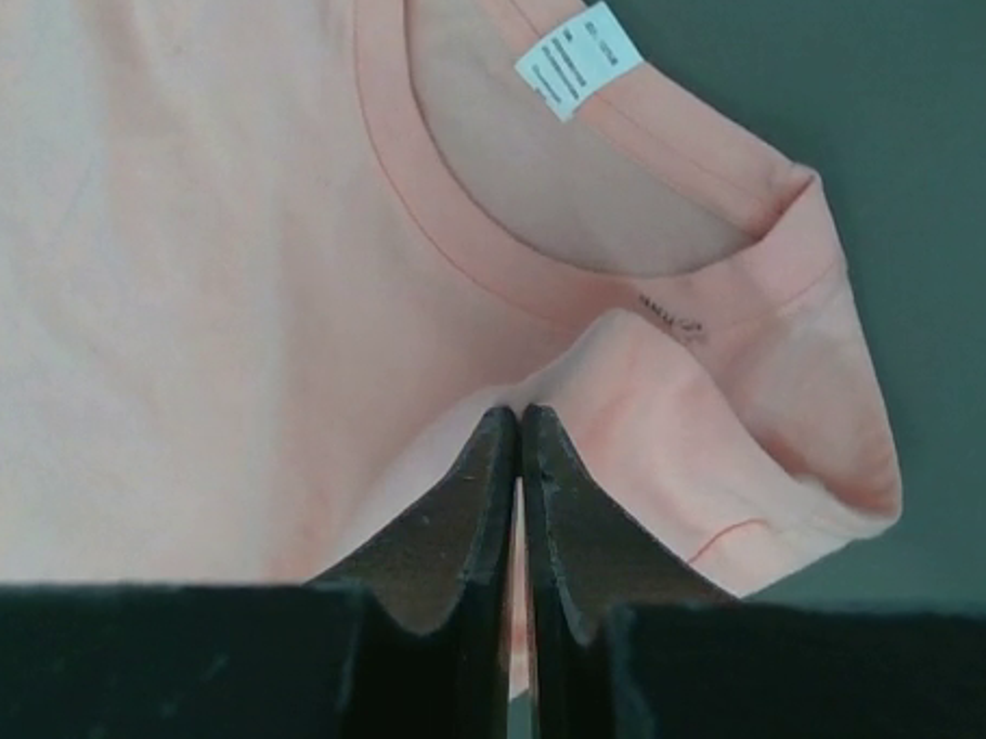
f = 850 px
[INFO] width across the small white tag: 3 cm
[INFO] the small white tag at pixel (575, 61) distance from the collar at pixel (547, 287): 7 cm
